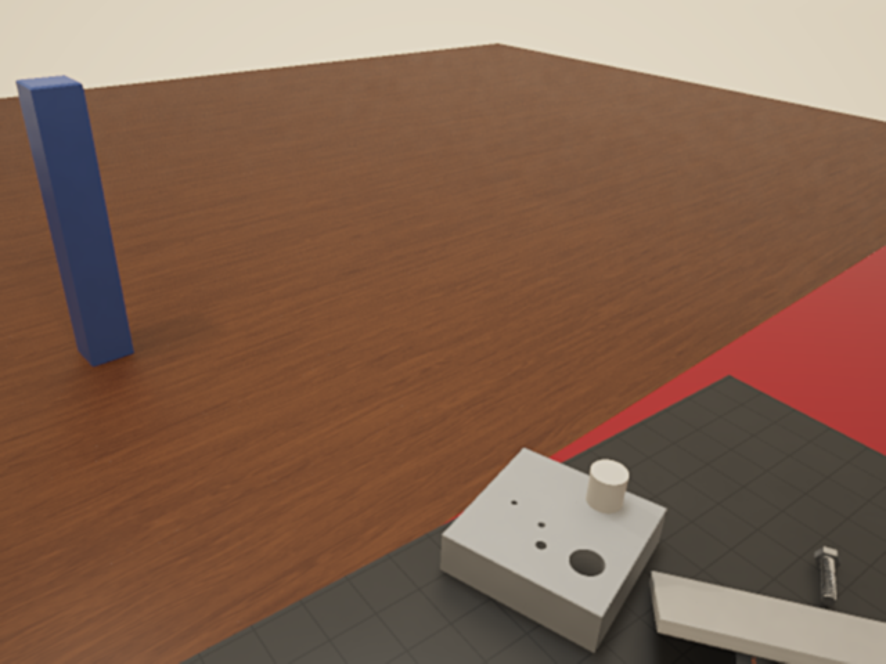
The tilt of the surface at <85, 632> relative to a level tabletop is 0°.
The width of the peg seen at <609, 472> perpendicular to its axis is 2.2 cm.
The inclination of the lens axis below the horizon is 30°.
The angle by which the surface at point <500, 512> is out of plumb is 90°.
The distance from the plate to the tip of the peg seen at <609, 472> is 2.2 cm.
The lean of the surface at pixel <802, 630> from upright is 62°.
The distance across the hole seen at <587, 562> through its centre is 2.0 cm.
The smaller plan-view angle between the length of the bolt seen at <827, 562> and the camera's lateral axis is 67°.
